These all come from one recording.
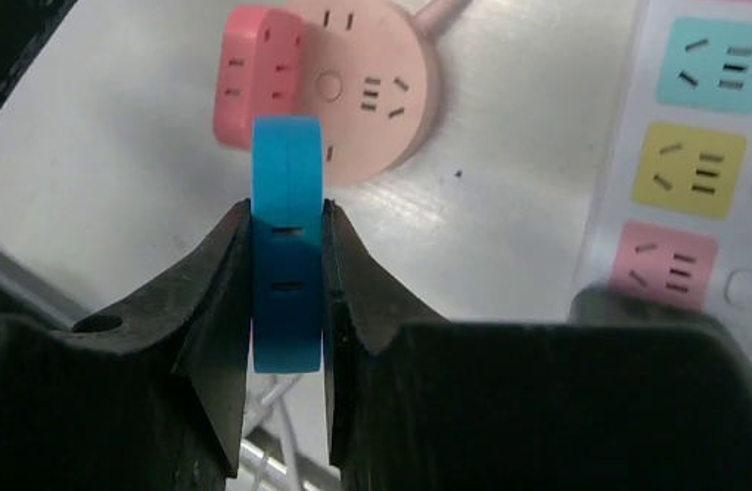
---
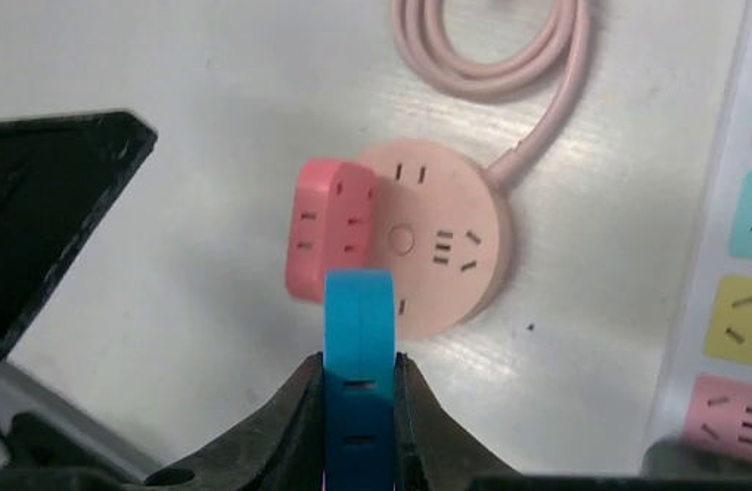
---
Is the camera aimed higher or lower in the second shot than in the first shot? higher
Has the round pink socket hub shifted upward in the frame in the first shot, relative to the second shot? yes
